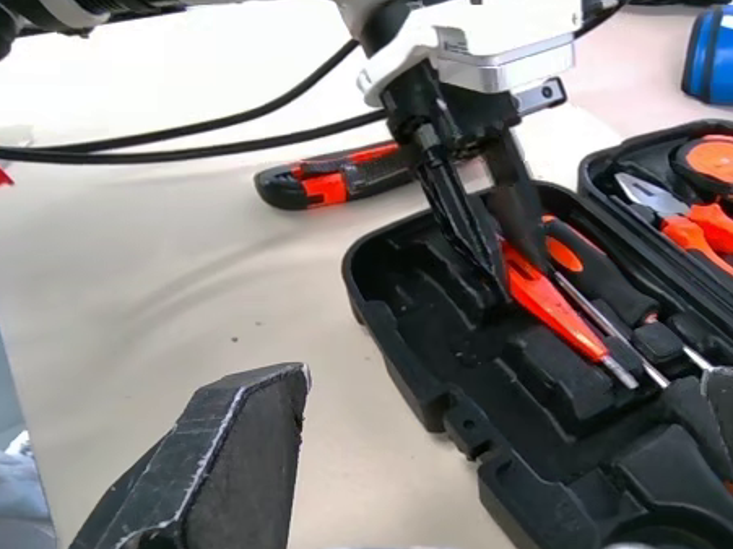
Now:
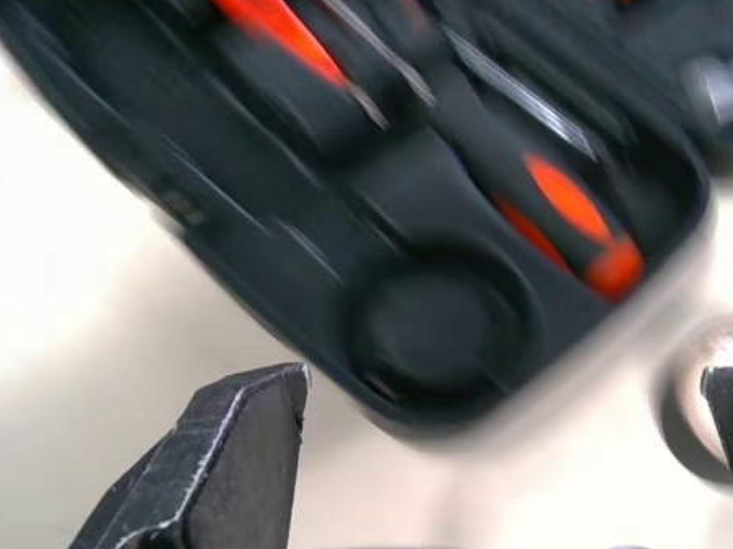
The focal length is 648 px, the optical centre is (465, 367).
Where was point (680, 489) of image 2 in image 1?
out of view
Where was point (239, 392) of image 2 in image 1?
on the gripper
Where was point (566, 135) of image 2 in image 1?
out of view
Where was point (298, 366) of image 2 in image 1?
on the gripper
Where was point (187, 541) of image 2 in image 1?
on the gripper
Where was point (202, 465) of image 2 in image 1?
on the gripper
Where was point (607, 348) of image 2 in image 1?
out of view
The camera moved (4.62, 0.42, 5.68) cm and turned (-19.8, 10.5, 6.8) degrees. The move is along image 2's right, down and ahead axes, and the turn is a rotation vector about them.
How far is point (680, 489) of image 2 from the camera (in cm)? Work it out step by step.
Match in image 1: out of view, so can't triangulate
Estimated depth ≈ 17.3 cm
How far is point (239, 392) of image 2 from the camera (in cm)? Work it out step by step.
Match in image 1: it moves with the camera, so can't triangulate
Estimated depth ≈ 8.0 cm
